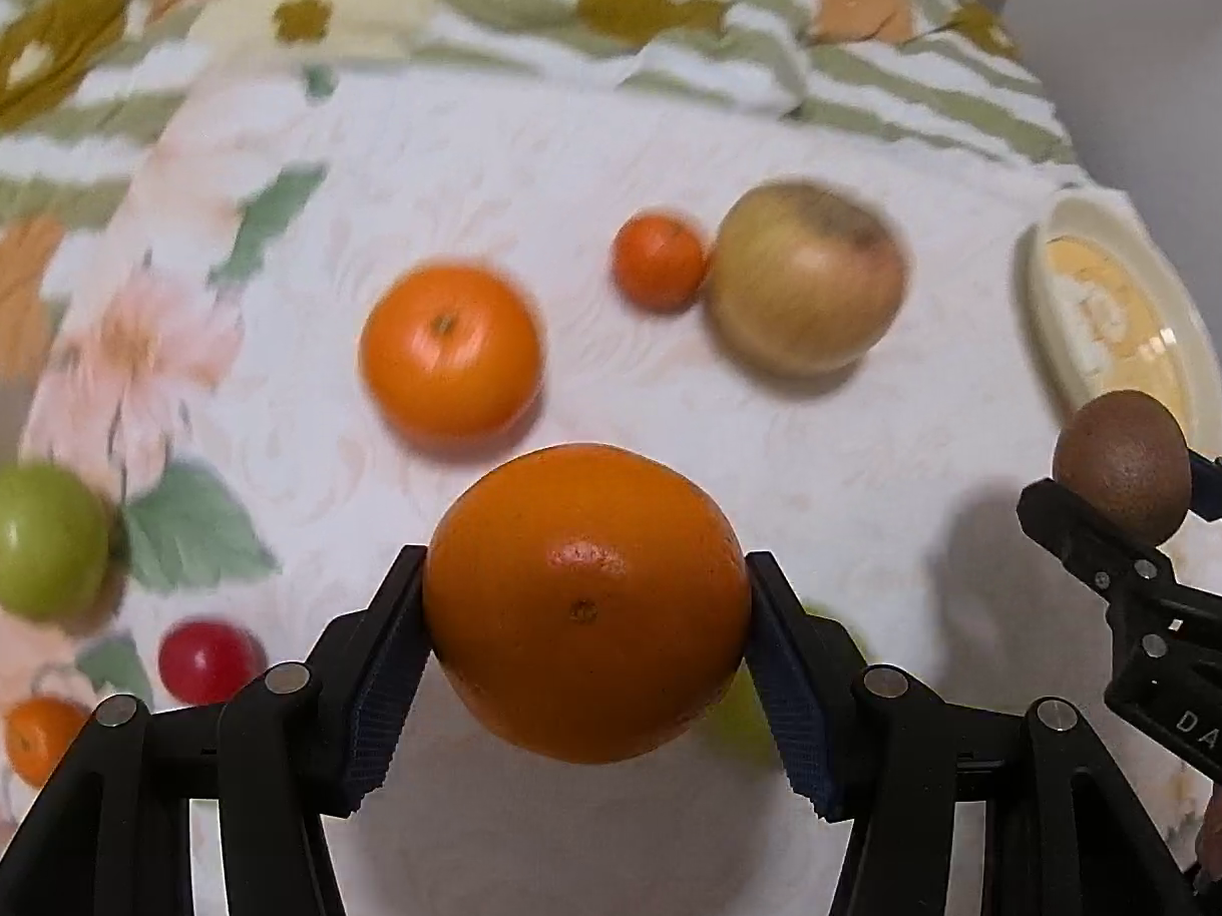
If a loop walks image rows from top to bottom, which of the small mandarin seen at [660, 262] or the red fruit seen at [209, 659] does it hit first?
the small mandarin

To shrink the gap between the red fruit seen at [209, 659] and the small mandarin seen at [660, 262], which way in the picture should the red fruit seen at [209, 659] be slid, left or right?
right

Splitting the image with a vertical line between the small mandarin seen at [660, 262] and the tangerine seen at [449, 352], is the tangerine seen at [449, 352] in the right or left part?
left

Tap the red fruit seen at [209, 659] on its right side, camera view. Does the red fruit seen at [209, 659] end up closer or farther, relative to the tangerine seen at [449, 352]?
farther

